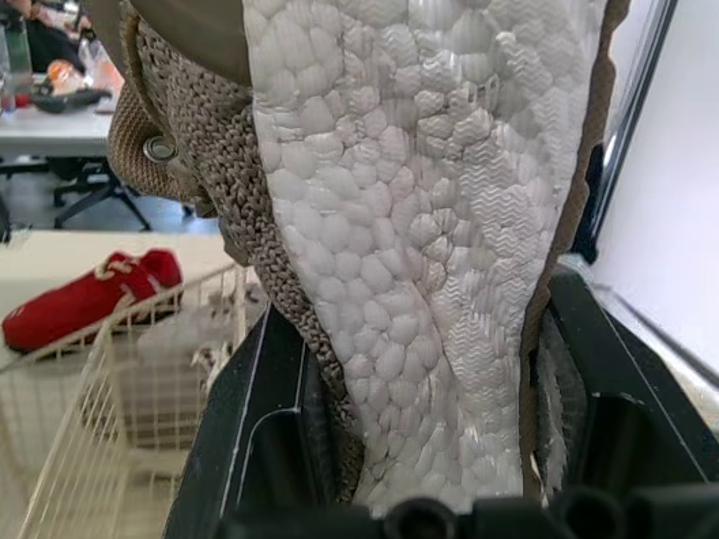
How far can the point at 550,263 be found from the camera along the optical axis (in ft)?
0.242

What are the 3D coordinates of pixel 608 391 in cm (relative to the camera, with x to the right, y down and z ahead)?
(3.0, 1.5, 6.3)

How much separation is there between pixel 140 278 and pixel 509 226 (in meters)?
0.522

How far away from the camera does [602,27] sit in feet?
0.206

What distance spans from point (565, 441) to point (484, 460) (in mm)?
16

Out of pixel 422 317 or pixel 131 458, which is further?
pixel 131 458

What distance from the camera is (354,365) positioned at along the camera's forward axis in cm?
7.2

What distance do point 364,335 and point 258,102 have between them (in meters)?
0.032

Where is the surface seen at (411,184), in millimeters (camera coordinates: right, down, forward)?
(7, -11, 66)

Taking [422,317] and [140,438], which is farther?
[140,438]

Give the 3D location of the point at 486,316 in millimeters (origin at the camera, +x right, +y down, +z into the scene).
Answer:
(18, 6, 73)

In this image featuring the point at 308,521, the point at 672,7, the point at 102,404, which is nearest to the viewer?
the point at 308,521

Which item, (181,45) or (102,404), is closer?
(181,45)

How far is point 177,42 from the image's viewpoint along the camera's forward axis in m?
0.062

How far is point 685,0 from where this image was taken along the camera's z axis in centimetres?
85.0

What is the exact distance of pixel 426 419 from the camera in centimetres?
7.9

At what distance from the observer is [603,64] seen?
0.065 metres

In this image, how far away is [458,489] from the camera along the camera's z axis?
83 millimetres

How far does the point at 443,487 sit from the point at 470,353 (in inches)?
0.94

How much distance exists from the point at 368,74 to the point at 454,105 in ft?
0.035

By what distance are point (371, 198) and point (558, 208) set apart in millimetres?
26

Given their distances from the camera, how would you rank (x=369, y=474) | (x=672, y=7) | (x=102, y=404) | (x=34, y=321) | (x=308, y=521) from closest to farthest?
(x=308, y=521), (x=369, y=474), (x=102, y=404), (x=34, y=321), (x=672, y=7)

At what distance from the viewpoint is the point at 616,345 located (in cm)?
7.0
